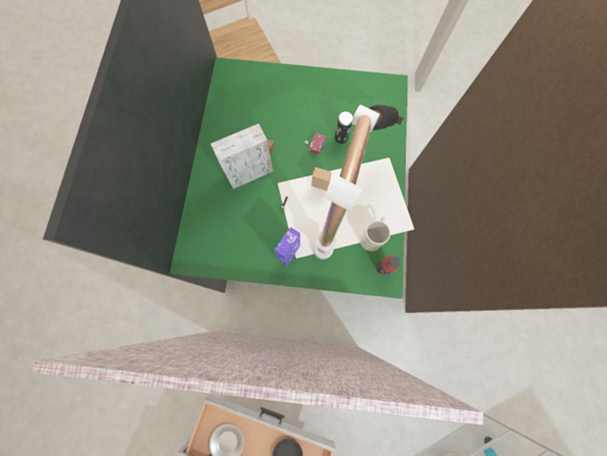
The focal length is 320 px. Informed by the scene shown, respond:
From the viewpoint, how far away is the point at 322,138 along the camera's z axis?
1216 millimetres

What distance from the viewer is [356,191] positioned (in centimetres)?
64.9

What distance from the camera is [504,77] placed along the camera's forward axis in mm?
1103

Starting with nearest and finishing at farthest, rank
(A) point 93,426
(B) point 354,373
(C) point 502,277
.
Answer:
(B) point 354,373
(C) point 502,277
(A) point 93,426

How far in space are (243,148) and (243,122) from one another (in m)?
0.330

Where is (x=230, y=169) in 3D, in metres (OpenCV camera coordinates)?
(-0.238, -0.191, 1.053)

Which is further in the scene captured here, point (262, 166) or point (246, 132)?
point (262, 166)

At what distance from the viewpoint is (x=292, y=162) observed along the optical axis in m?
1.223

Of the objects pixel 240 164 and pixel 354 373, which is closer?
pixel 354 373

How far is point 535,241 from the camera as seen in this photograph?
2.862 feet

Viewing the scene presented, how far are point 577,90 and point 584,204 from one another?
28.6 centimetres

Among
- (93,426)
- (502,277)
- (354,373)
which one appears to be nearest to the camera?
(354,373)

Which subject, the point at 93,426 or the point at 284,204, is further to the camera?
the point at 93,426

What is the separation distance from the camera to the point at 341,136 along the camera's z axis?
119.0cm

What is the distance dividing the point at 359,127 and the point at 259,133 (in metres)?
0.331

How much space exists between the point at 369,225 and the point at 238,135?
0.504 meters

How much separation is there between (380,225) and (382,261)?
125mm

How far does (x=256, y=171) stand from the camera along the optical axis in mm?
1149

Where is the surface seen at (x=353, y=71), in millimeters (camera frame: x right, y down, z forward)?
(204, -641, 1332)

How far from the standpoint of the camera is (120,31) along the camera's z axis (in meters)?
0.716

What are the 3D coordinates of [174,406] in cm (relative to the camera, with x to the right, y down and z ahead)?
(-70.4, 97.3, 176.2)

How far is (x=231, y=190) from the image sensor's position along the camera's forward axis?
1191 millimetres

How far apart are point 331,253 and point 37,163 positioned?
218.1 centimetres
